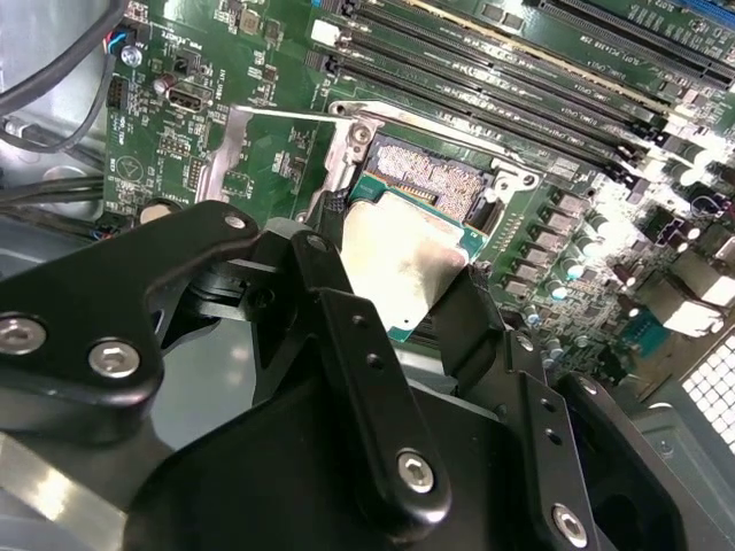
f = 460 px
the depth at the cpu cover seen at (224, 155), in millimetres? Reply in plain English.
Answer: Roughly 158 mm from the viewpoint.
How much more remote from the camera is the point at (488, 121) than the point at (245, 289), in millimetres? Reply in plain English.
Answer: 88 mm more distance.
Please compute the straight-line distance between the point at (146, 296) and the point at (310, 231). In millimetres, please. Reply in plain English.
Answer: About 53 mm apart.
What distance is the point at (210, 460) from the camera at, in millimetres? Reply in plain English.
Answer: About 61 mm from the camera.
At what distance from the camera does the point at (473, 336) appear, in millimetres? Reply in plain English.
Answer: The depth is 134 mm.
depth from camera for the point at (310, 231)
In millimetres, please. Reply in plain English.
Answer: Roughly 123 mm from the viewpoint.
